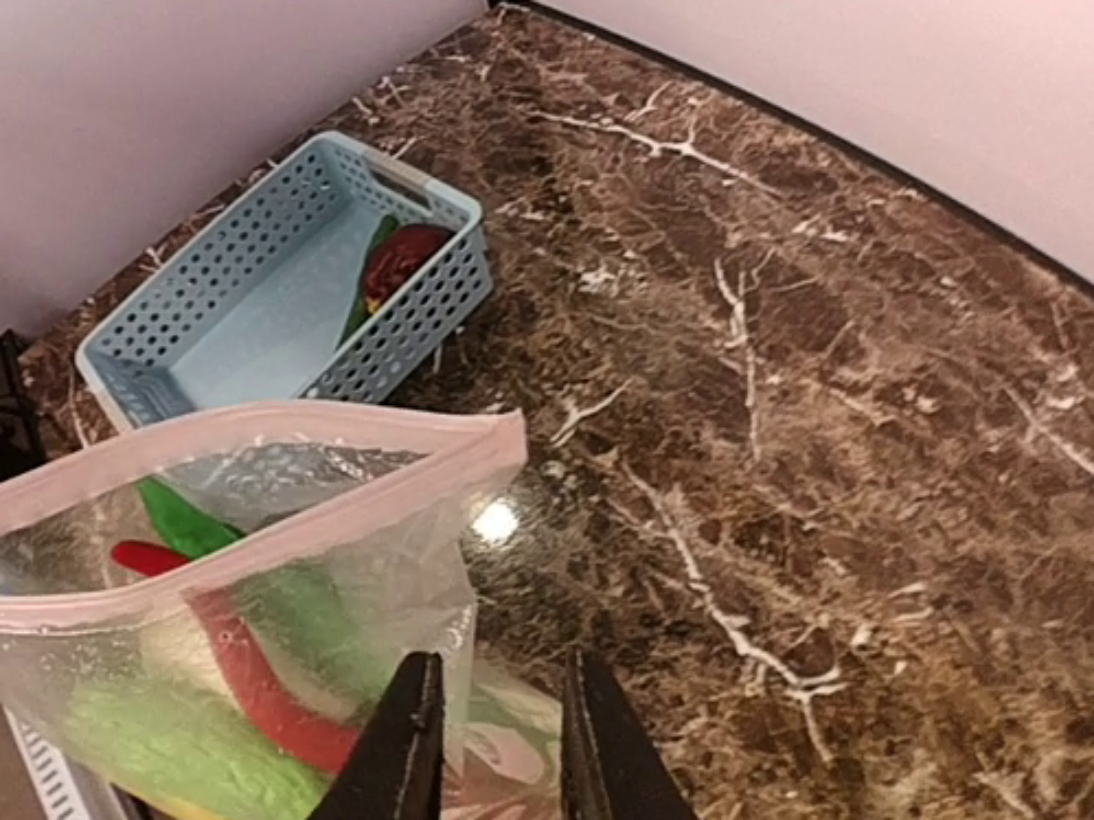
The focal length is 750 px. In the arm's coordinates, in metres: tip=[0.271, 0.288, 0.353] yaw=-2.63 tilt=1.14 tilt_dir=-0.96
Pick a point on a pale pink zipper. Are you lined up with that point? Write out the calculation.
Pale pink zipper: at (470, 452)
Where the gripper would land if it went straight down: (638, 778)
Error right in the image ≈ -0.025 m
Error up in the image ≈ 0.077 m
Image right, in the arm's axes = (cos(yaw), sin(yaw)) = (cos(-2.63), sin(-2.63)) = (-0.872, -0.490)
Image up, in the arm's axes = (-sin(yaw), cos(yaw)) = (0.490, -0.872)
Move = error right × image right + error up × image up = -0.025 × (-0.872, -0.490) + 0.077 × (0.490, -0.872) = (0.060, -0.055) m
Goal = tip + move = (0.271, 0.288) + (0.060, -0.055) = (0.331, 0.233) m
Distance to move = √(0.060² + (-0.055)²) = 0.081 m
Lined up (within 0.02 m)? 0.081 ≥ 0.02, so no
